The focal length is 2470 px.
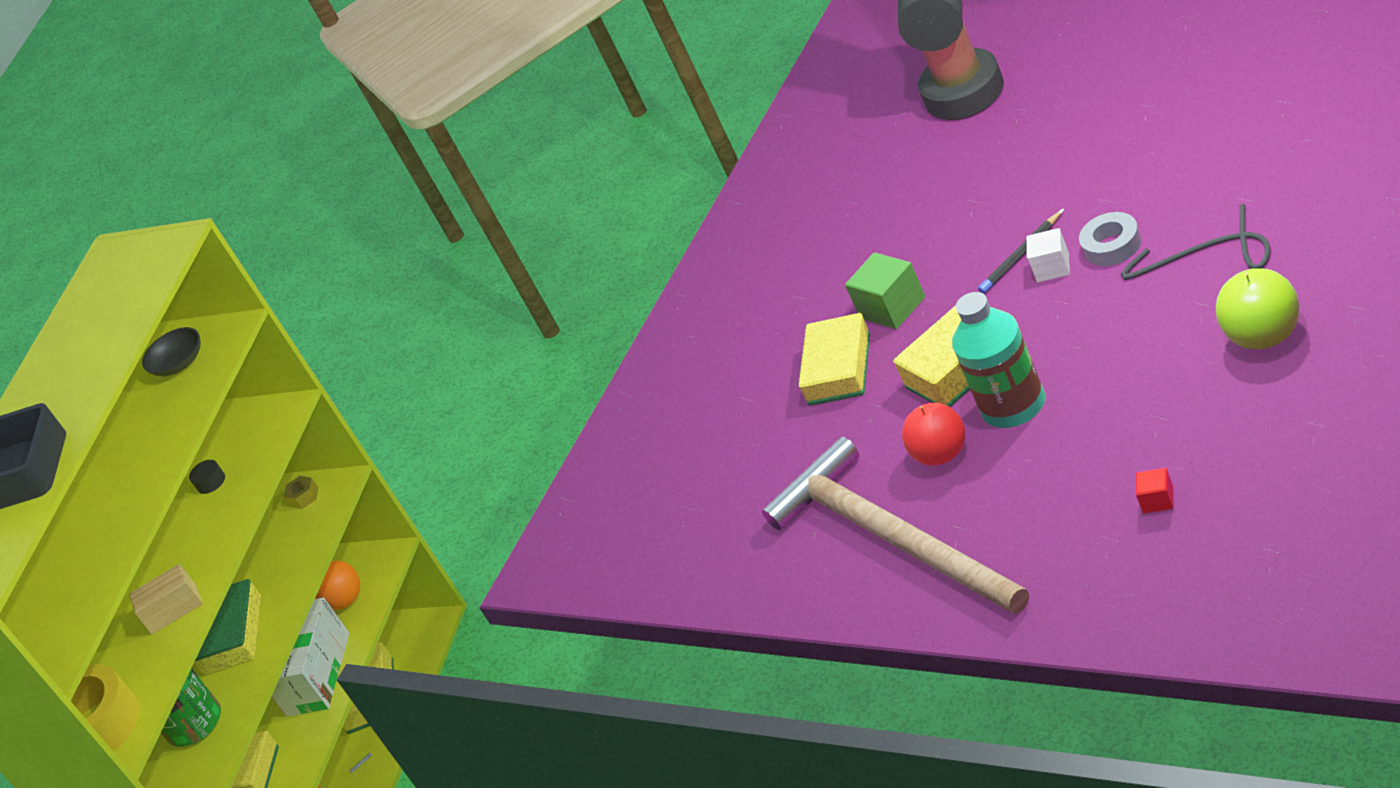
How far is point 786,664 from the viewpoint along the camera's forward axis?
317.1cm

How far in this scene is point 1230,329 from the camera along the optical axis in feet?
7.577

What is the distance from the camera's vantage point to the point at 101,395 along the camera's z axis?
2.838 metres

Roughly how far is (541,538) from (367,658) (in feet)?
2.596

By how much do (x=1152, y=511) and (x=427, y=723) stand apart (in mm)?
700

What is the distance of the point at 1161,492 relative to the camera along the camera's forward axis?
2.219 metres

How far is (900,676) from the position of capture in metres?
3.083

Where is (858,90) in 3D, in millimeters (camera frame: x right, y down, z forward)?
(185, -354, 2888)

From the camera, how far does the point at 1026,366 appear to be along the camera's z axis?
235.8 cm

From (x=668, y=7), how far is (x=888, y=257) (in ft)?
6.438

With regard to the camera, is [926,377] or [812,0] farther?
[812,0]

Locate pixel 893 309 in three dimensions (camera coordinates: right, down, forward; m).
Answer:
(0.199, -0.087, 2.543)

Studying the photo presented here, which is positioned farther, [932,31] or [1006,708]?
[1006,708]

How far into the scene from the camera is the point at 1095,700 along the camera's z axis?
294.0cm

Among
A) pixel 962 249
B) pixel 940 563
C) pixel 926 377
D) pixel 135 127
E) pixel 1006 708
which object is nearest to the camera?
pixel 940 563

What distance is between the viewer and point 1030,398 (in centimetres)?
237.4

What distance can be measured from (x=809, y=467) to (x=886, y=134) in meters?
0.543
